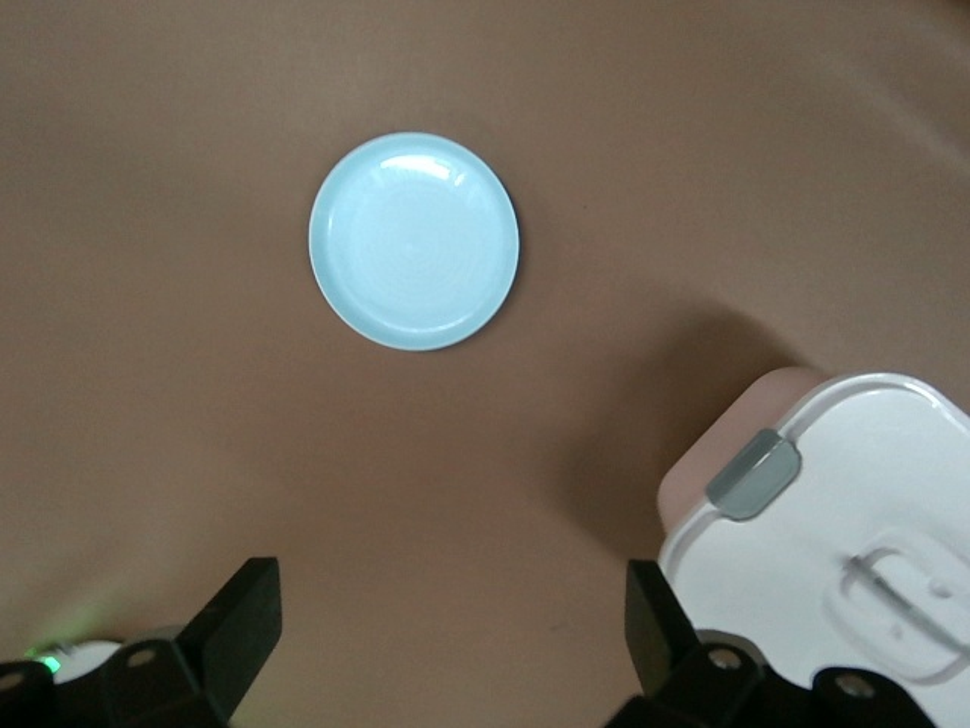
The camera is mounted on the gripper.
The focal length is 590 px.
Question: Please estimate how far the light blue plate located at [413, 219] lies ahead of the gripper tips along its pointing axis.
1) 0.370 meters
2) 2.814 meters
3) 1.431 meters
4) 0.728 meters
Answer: 1

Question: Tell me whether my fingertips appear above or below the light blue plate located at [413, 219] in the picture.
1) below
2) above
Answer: 1

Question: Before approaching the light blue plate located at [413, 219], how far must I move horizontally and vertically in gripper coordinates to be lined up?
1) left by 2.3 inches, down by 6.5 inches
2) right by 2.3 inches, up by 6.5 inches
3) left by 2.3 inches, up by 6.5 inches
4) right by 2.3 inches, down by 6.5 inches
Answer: 3

